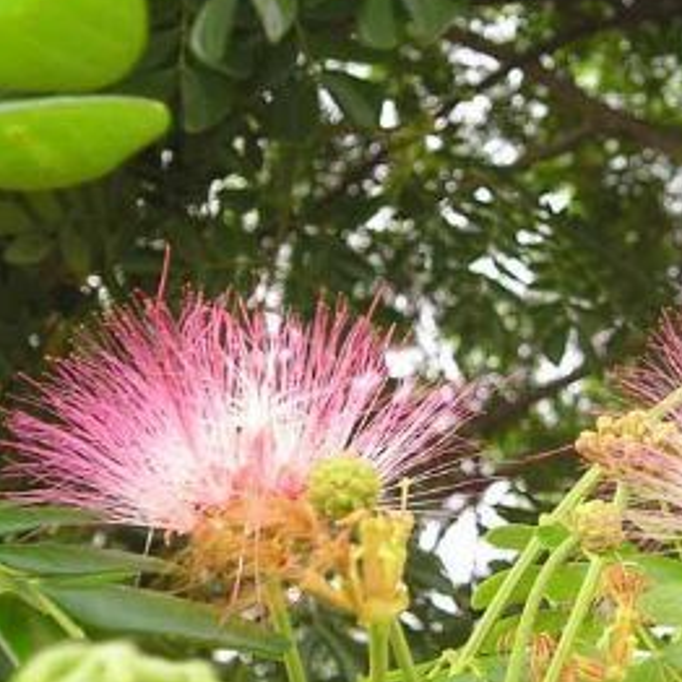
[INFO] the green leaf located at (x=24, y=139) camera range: 35 centimeters.
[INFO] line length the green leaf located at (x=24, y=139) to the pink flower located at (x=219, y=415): 10 centimeters.
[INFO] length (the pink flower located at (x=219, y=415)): 6 centimeters.
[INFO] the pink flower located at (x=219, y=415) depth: 44 centimeters.
